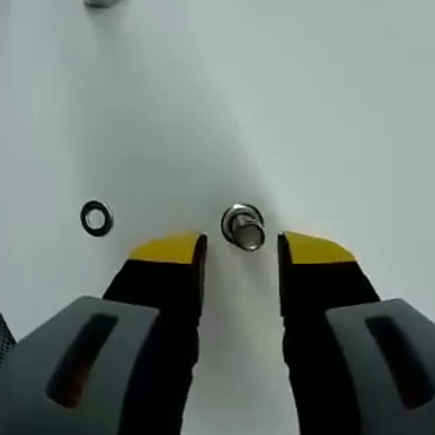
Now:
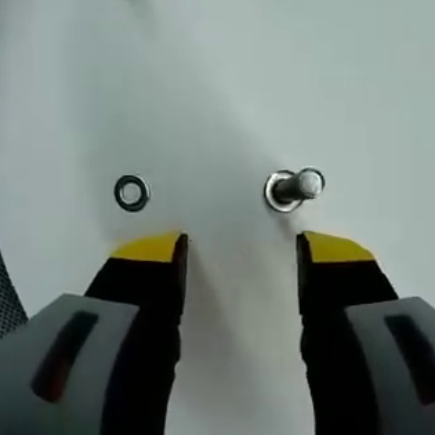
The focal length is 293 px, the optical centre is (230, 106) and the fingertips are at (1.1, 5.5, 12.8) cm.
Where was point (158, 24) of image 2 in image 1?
[128, 42]
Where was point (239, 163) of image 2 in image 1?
[212, 180]
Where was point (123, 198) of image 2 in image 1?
[89, 223]
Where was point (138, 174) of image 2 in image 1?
[101, 200]
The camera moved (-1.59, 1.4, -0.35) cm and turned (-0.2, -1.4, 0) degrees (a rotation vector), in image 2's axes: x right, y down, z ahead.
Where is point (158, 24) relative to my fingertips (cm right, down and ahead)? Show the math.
In image 1: (128, 42)
Lens distortion: too large to triangulate
Depth by eye ≈ 17.6 cm
Right of the camera ≈ -4.6 cm
Down from the camera ≈ -5.2 cm
Offset = (right, down, depth) - fingertips = (-4.6, -5.2, 17.6) - (1.1, 5.5, 12.8) = (-5.7, -10.7, 4.8) cm
Would the fingertips close on that exact spot? no
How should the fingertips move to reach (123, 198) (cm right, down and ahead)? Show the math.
In image 1: (89, 223)
Lens distortion: too large to triangulate
Depth by eye ≈ 14.0 cm
Right of the camera ≈ -5.6 cm
Down from the camera ≈ 4.8 cm
Offset = (right, down, depth) - fingertips = (-5.6, 4.8, 14.0) - (1.1, 5.5, 12.8) = (-6.7, -0.7, 1.2) cm
Would the fingertips close on that exact spot? no
